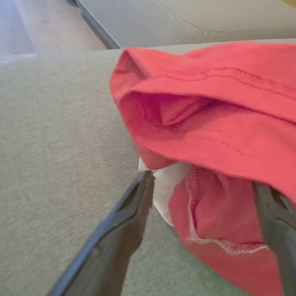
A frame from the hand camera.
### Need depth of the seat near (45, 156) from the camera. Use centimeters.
25.6 cm.

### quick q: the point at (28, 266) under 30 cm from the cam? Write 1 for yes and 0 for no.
1

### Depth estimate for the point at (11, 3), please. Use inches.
63.2 in.

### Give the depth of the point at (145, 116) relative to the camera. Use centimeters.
13.8 cm.

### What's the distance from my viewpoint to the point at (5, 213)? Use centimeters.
22.4 cm.

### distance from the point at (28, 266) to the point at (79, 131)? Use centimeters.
12.4 cm.

